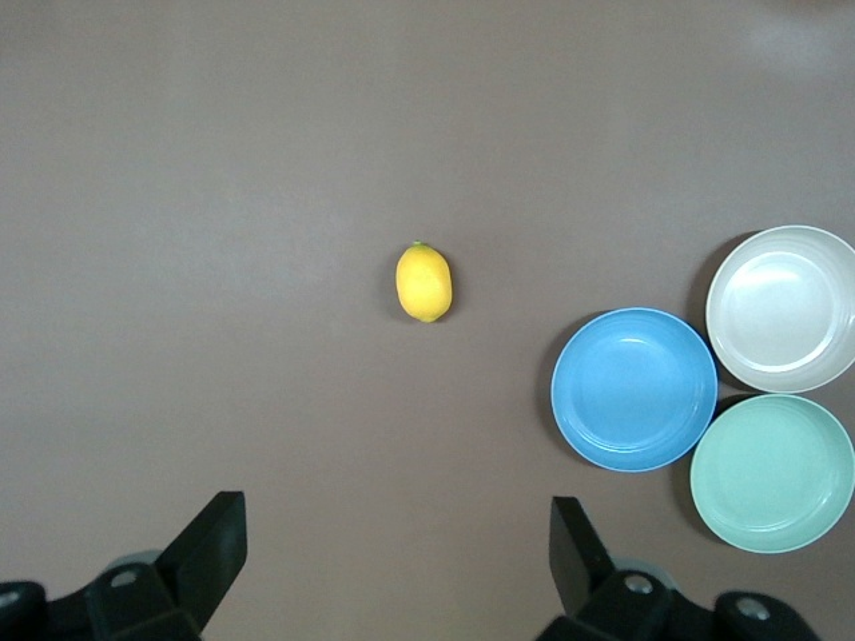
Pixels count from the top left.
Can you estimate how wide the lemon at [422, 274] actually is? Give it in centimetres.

About 5.9 centimetres

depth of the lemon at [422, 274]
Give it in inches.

About 22.4 inches

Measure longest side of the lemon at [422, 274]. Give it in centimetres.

About 9.1 centimetres

